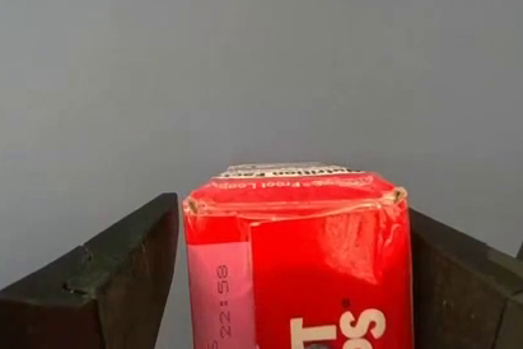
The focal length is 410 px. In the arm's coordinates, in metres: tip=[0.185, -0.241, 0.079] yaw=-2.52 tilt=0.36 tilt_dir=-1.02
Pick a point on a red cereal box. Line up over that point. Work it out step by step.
Red cereal box: at (297, 226)
Going straight down, the gripper lands at: (272, 210)
Gap right in the picture ~ 0.000 m
Gap up in the picture ~ 0.004 m
Picture right, in the arm's axes = (cos(yaw), sin(yaw)) = (cos(-2.52), sin(-2.52)) = (-0.813, -0.582)
Picture up, in the arm's axes = (-sin(yaw), cos(yaw)) = (0.582, -0.813)
Move = gap right * picture right + gap up * picture up = 0.000 * (-0.813, -0.582) + 0.004 * (0.582, -0.813) = (0.002, -0.003) m
Target = tip + move = (0.185, -0.241) + (0.002, -0.003) = (0.187, -0.244) m
Length of the move = sqrt(0.002**2 + (-0.003)**2) = 0.004 m
Lined up already (within 0.02 m)? 0.004 < 0.02, so yes
